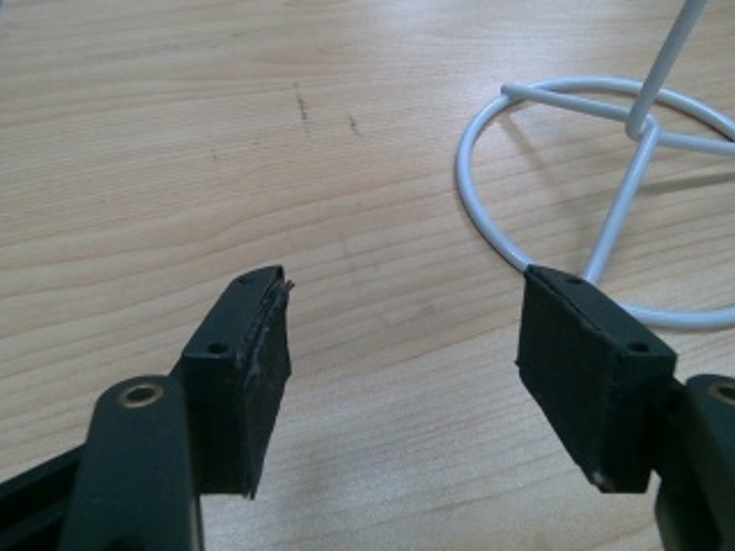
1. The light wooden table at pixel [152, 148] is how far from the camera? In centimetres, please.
Around 21.7 centimetres.
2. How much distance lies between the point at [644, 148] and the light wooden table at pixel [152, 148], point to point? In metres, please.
It comes to 0.197 metres.
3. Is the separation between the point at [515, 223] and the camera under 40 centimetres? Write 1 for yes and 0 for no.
1
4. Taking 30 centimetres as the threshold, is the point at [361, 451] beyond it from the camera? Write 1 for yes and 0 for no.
0
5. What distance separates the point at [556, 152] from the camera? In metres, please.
About 0.219 metres.
